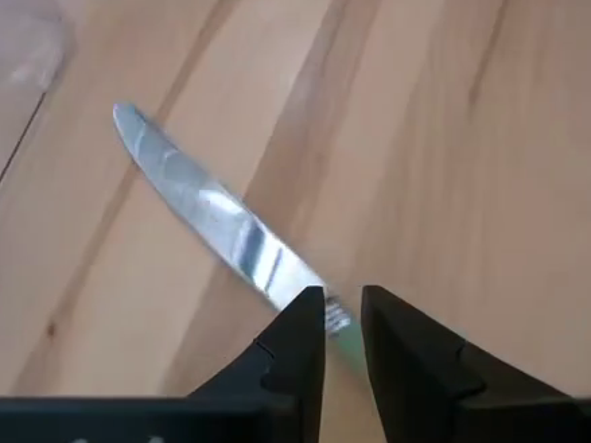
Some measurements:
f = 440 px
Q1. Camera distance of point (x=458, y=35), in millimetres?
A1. 177mm

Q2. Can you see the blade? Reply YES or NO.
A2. YES

